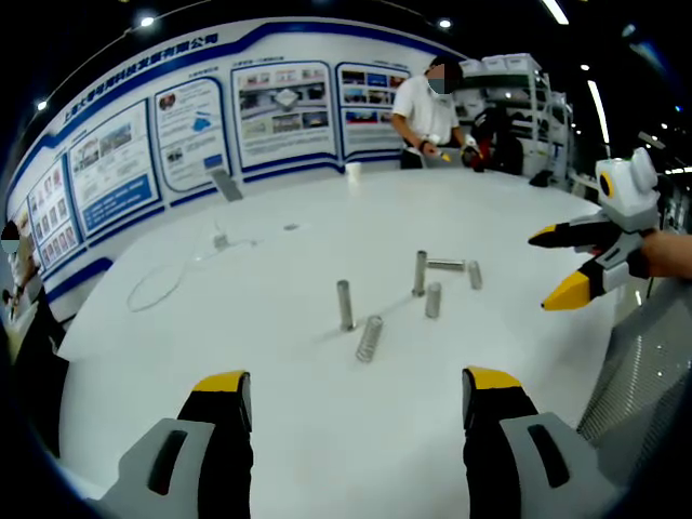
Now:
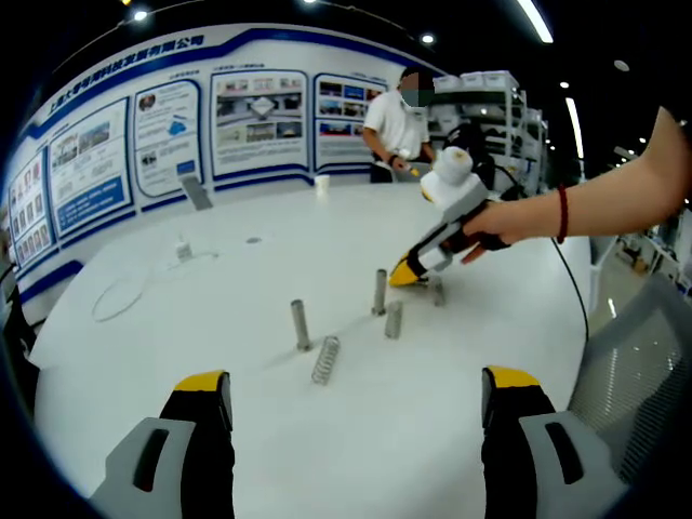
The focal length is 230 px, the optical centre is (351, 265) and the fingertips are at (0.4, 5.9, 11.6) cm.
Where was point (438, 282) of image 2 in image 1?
[474, 265]
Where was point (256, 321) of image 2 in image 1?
[299, 303]
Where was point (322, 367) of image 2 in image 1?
[366, 346]
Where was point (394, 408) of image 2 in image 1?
[435, 385]
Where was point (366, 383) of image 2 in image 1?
[408, 361]
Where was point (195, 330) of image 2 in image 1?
[235, 315]
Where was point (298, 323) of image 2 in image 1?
[343, 304]
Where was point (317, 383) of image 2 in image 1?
[361, 361]
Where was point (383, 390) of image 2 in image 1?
[425, 368]
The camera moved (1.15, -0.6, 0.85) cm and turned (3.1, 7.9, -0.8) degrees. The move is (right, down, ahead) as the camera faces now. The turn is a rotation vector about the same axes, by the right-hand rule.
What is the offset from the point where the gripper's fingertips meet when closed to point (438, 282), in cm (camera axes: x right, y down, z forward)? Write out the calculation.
Match in image 1: (474, 265)
Lens distortion: small
Corrected for the turn = (474, 265) rotated by (-3.1, -7.9, 0.8) degrees = (436, 279)
Shift in y = 279 - 282 = -3 px, too small to triangulate
Depth ≈ 31.7 cm
Right of the camera ≈ 12.6 cm
Down from the camera ≈ 2.6 cm
From the fingertips = (right, down, depth) - fingertips = (12.6, 2.6, 31.7) - (0.4, 5.9, 11.6) = (12.2, -3.3, 20.1) cm
Between the fingers? no
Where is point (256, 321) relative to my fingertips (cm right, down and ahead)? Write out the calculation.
Match in image 1: (299, 303)
Lens distortion: small
Corrected for the turn = (299, 303) rotated by (-3.1, -7.9, 0.8) degrees = (263, 317)
Shift in x = 263 - 256 = 7 px, too small to triangulate
Depth ≈ 25.7 cm
Right of the camera ≈ -11.6 cm
Down from the camera ≈ 6.9 cm
From the fingertips = (right, down, depth) - fingertips = (-11.6, 6.9, 25.7) - (0.4, 5.9, 11.6) = (-12.0, 1.0, 14.1) cm
Between the fingers? no
